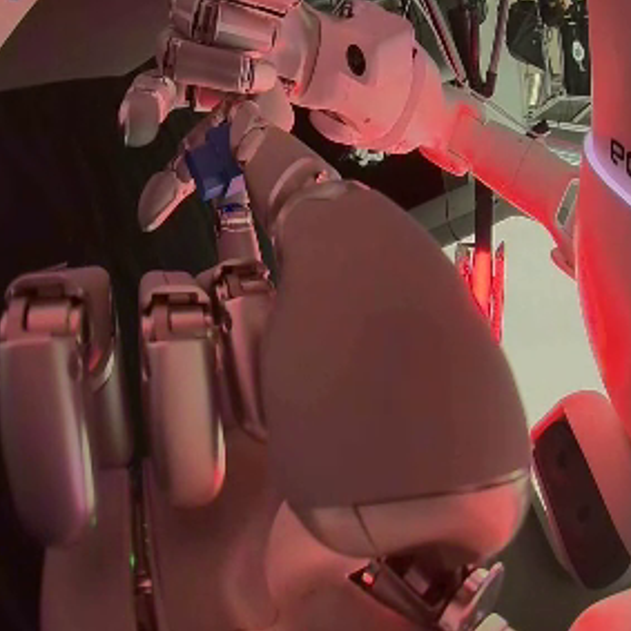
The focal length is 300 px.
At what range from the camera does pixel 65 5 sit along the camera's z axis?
0.172 meters

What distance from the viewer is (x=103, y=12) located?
0.772 feet

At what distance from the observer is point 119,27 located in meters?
0.301

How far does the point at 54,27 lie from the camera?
0.629ft

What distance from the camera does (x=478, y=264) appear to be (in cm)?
61.8

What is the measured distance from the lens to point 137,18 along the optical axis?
0.310 m

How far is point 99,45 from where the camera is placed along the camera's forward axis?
311mm

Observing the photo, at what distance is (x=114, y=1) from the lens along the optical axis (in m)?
0.228
